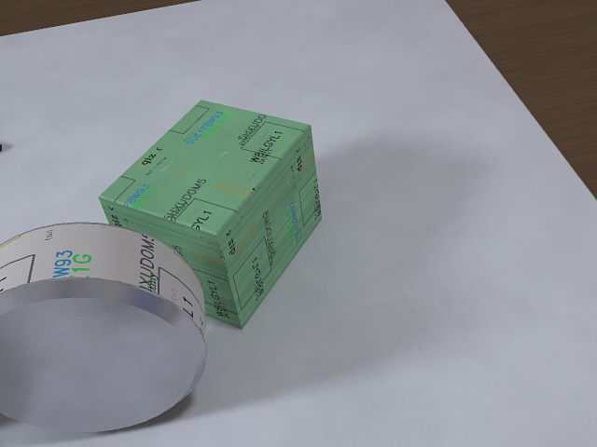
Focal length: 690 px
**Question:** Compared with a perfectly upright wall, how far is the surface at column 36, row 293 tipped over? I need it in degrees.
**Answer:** 45

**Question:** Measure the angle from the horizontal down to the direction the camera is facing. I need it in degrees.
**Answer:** 43

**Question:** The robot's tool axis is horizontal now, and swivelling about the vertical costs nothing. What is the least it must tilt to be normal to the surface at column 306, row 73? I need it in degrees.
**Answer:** 90

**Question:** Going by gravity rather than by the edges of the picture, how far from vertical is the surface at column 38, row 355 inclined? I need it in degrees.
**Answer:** 0

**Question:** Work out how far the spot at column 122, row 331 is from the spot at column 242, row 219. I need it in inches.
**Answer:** 3

